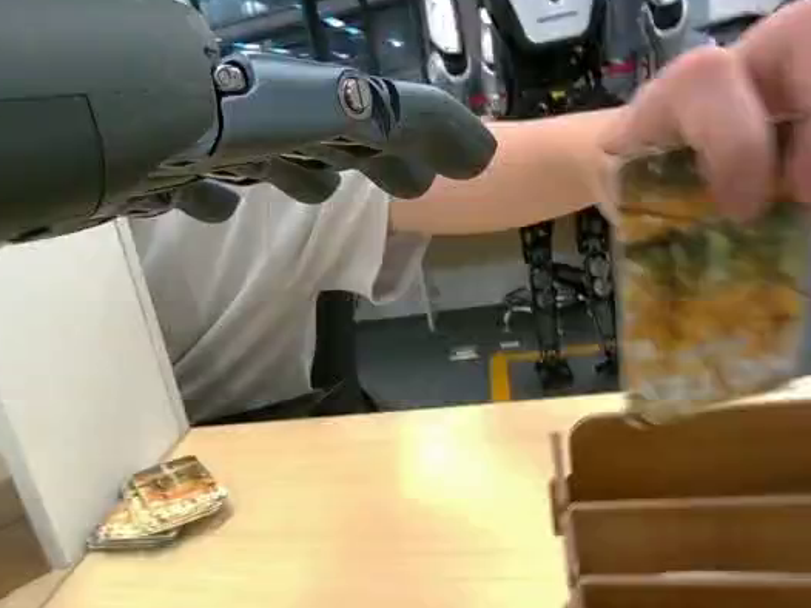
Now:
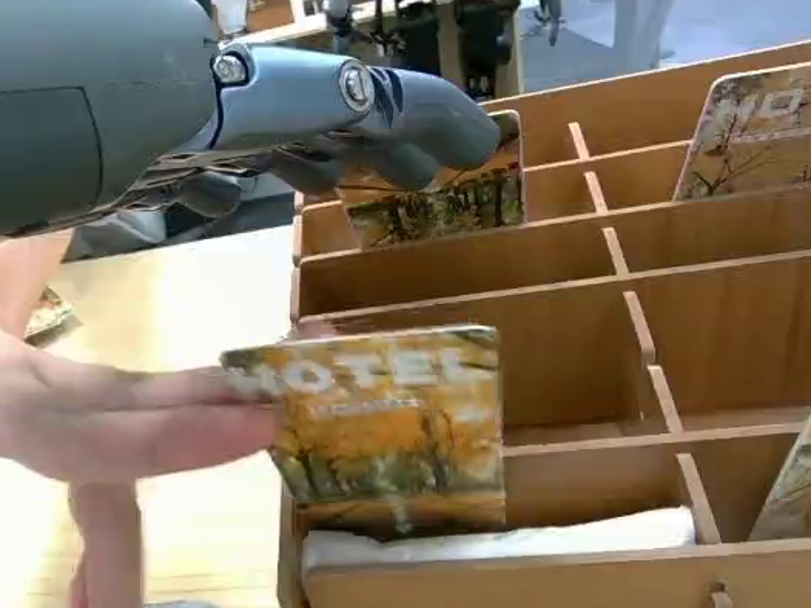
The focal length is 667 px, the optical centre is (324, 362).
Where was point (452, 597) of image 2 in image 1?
out of view
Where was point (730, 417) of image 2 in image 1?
out of view
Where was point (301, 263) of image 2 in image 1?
[573, 587]
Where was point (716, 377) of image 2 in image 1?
out of view
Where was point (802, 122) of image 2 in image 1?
out of view
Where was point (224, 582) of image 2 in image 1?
out of view
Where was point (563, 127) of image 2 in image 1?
out of view
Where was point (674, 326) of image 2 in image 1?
out of view
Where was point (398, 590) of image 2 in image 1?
out of view
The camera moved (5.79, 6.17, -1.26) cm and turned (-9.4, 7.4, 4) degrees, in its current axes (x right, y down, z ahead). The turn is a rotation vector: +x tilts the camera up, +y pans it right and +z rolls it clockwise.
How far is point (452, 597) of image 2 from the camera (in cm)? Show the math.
Same point in image 1: out of view, so can't triangulate
Depth ≈ 15.9 cm
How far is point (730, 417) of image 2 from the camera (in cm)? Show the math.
Same point in image 1: out of view, so can't triangulate
Depth ≈ 20.9 cm
